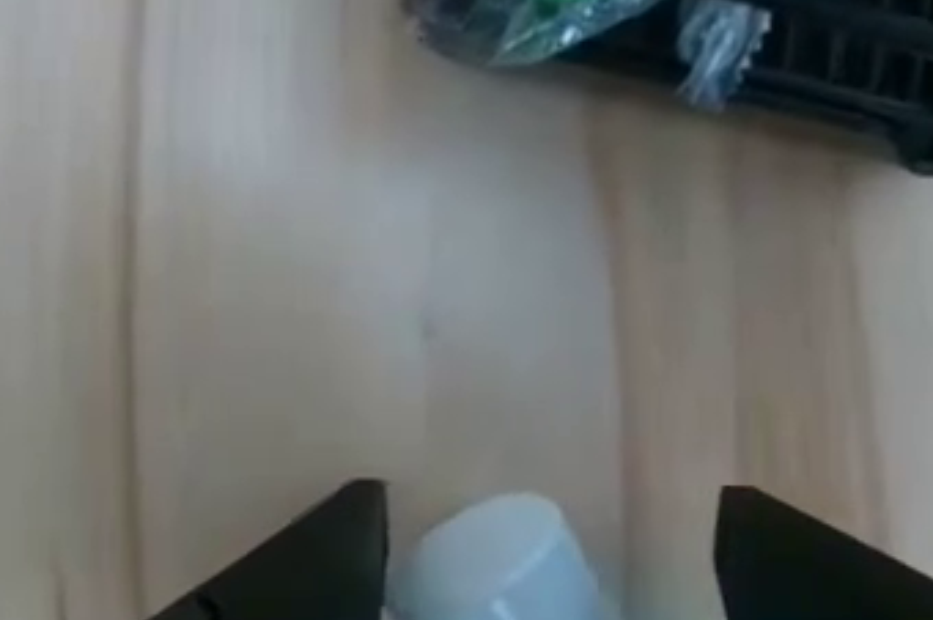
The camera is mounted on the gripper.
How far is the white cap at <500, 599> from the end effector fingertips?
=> 1.2 centimeters.
